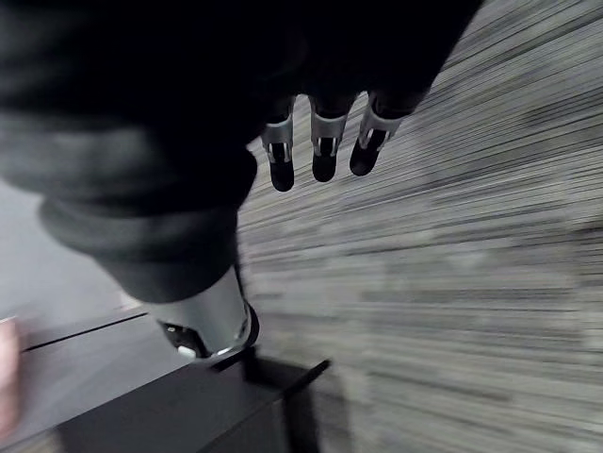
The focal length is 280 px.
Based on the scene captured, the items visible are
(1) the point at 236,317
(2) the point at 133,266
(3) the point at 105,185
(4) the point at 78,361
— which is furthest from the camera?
(4) the point at 78,361

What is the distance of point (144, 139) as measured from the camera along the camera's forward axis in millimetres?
57

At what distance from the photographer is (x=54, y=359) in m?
0.814

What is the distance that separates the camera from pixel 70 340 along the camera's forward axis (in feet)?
2.760

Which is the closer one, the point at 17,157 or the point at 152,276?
the point at 17,157

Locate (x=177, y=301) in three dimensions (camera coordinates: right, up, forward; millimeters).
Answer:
(-44, -24, 108)

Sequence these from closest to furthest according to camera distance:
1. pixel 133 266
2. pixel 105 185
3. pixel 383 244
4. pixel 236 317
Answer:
1. pixel 105 185
2. pixel 133 266
3. pixel 236 317
4. pixel 383 244

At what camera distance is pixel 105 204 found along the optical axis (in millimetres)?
67

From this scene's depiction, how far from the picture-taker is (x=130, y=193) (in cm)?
6.5

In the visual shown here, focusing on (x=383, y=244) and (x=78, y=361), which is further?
(x=78, y=361)

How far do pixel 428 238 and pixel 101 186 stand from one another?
1.824ft

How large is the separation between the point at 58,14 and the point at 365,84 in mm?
67

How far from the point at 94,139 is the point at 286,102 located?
58 millimetres

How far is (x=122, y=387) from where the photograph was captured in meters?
0.893

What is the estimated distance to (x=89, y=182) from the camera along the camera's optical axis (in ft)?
0.200

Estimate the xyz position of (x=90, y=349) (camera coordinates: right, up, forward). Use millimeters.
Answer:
(-613, -338, 856)

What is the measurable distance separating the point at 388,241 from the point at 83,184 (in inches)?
22.96

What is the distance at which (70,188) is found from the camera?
6.2 centimetres

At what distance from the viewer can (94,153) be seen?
0.184 feet

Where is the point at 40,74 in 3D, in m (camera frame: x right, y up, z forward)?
(-0.040, 0.026, 0.044)

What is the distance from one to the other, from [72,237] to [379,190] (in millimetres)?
570

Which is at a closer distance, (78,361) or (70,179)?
(70,179)

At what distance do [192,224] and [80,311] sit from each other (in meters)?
1.007
